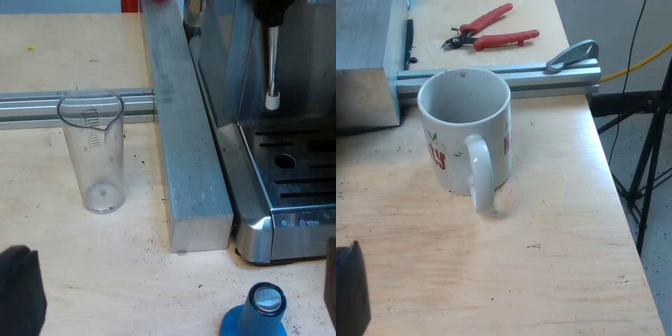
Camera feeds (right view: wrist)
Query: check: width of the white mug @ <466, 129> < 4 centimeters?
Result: no
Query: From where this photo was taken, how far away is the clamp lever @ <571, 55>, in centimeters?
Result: 52.5 centimeters.
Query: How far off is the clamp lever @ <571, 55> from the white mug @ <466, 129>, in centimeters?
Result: approx 22.4 centimeters
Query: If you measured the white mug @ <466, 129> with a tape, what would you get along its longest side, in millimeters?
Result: About 123 millimeters.
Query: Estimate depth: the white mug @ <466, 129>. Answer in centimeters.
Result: Close to 36.2 centimeters.
